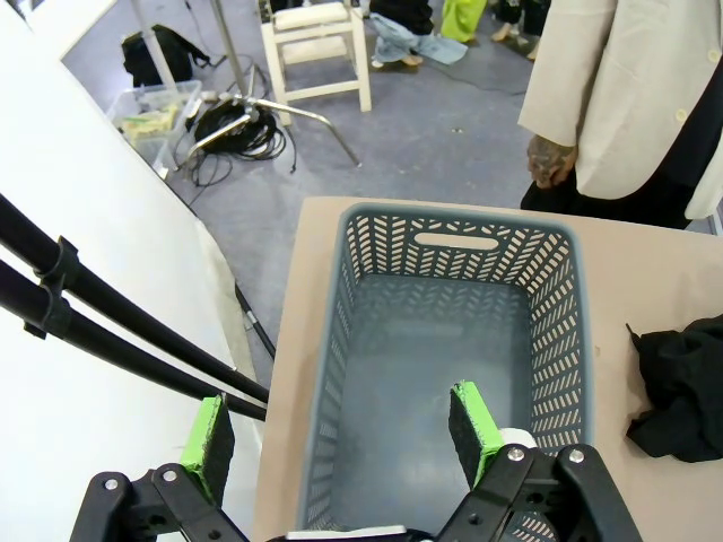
the surface at (353, 461) z-depth = 38.9 cm
the surface at (684, 401) z-depth = 33.7 cm
the surface at (15, 350) z-depth = 41.9 cm
the surface at (289, 471) z-depth = 38.8 cm
the surface at (276, 18) z-depth = 147.1 cm
the surface at (324, 163) z-depth = 167.2 cm
